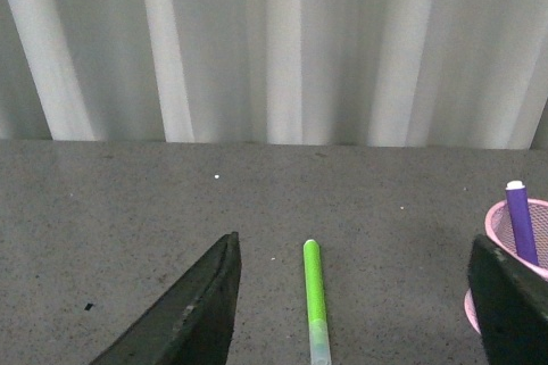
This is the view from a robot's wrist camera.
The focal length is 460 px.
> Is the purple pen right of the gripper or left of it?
Right
